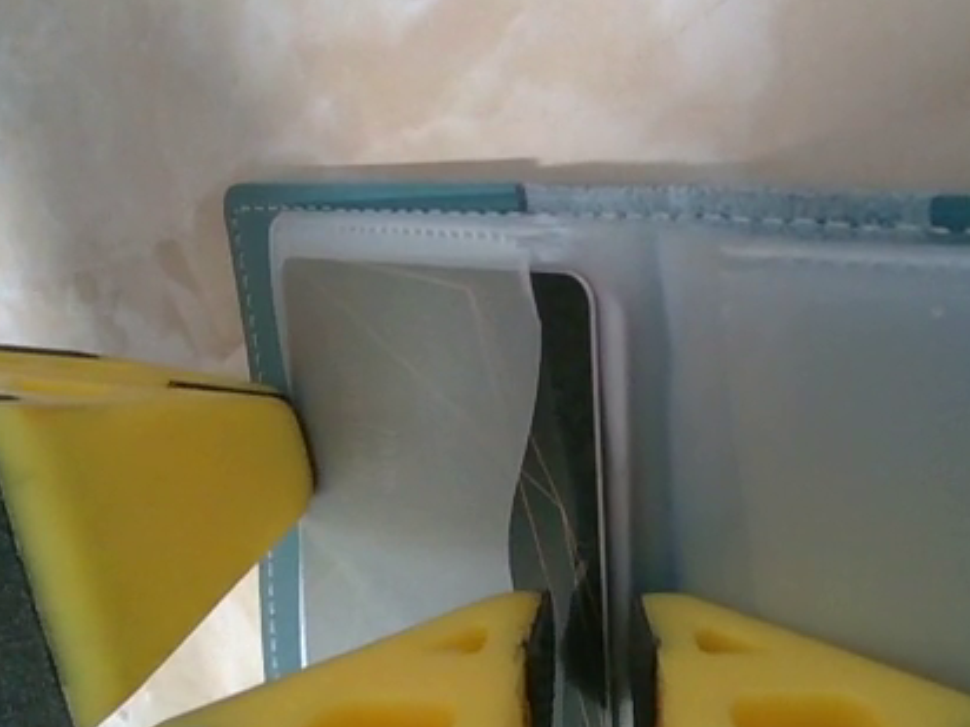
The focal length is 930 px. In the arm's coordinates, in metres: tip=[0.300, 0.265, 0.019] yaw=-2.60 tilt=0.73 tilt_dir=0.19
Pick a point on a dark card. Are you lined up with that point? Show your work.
Dark card: pixel (568, 419)
Where the gripper would land if lowered straight down: (595, 637)
Offset right in the picture ~ -0.003 m
Offset up in the picture ~ 0.023 m
Picture right, in the arm's axes = (cos(yaw), sin(yaw)) = (cos(-2.60), sin(-2.60)) = (-0.857, -0.516)
Picture up, in the arm's axes = (-sin(yaw), cos(yaw)) = (0.516, -0.857)
Move = offset right * picture right + offset up * picture up = -0.003 * (-0.857, -0.516) + 0.023 * (0.516, -0.857) = (0.014, -0.018) m
Goal = tip + move = (0.300, 0.265) + (0.014, -0.018) = (0.314, 0.247) m
Length of the move = sqrt(0.014**2 + (-0.018)**2) = 0.023 m
Lined up (within 0.02 m)? 0.023 >= 0.02, so no
